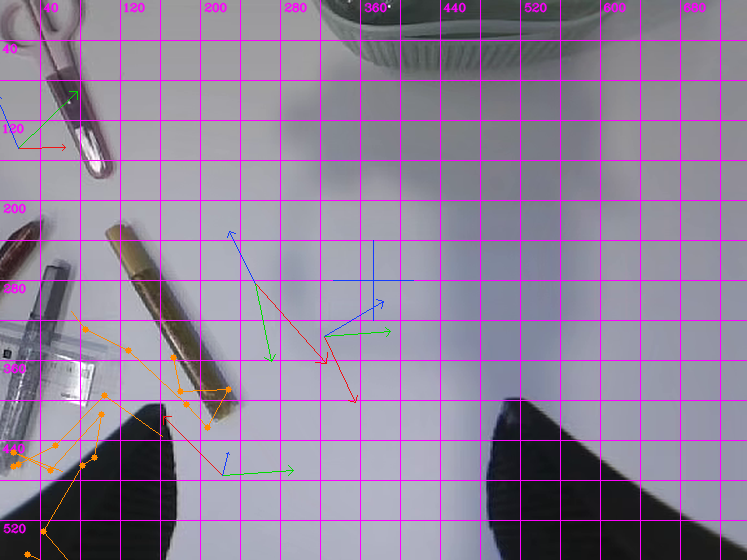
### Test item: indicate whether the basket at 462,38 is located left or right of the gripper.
Should be right.

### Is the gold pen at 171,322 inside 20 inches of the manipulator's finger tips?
Yes

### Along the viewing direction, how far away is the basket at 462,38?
Its depth is about 11.1 inches.

